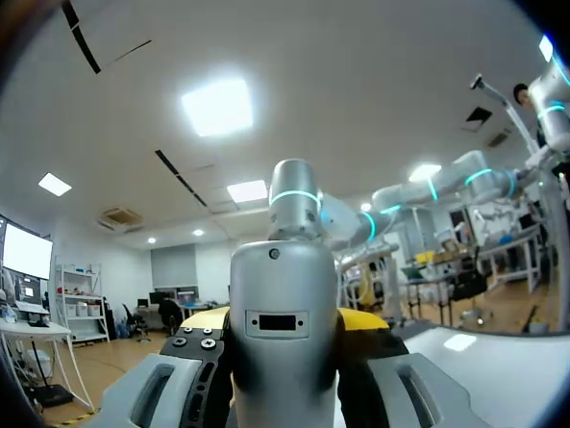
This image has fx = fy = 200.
Measured in 3D, the distance from the point at (407, 320) to the probe seen at (284, 331) is 2.46 metres.
Measured in 3D, the distance from the point at (201, 163) to the point at (256, 214) is 1.90 metres.
Measured in 3D, the distance from the point at (245, 212) to the point at (434, 103) is 3.79 metres.
